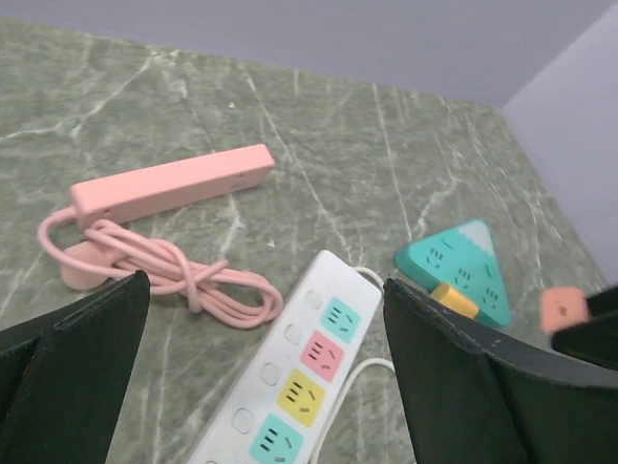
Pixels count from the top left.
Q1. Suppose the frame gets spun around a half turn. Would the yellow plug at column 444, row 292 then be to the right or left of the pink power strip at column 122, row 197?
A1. left

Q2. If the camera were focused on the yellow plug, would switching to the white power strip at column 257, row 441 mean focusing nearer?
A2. yes

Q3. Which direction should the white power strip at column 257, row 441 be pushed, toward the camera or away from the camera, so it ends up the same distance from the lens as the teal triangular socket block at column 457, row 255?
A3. away from the camera

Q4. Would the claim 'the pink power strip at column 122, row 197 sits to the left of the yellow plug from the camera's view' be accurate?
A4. yes

